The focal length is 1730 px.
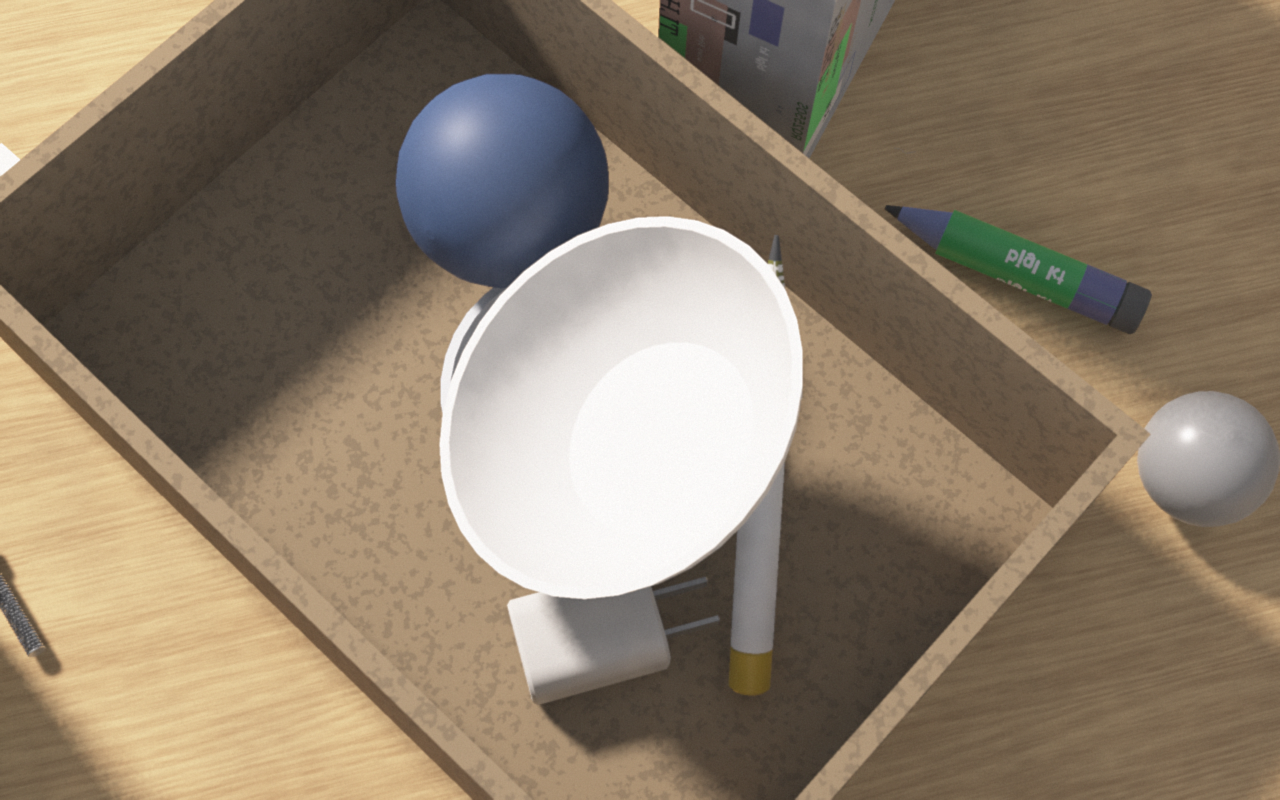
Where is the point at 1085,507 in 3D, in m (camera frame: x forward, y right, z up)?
(0.484, 0.124, -0.030)

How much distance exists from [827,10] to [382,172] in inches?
6.86

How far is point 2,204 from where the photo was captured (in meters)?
0.514

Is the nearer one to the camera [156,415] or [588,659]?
[588,659]

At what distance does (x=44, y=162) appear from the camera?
518 millimetres

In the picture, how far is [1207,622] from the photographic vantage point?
1.804 ft

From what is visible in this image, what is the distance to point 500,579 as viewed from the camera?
1.798ft

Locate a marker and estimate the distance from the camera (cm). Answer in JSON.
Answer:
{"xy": [1029, 266], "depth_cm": 57.7}

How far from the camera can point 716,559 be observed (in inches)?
21.71

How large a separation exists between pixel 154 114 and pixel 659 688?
0.239 m

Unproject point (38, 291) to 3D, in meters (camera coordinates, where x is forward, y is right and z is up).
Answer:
(0.560, -0.194, 0.035)

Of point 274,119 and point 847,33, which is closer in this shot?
point 847,33

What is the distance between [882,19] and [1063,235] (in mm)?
102

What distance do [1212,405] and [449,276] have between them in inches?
9.84

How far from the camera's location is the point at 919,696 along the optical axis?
0.464m

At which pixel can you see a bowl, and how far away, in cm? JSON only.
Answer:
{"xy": [622, 408], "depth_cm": 52.2}

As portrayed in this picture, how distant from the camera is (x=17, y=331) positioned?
49.8 centimetres

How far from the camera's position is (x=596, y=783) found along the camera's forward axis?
20.69 inches

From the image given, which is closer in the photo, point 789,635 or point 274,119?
point 789,635
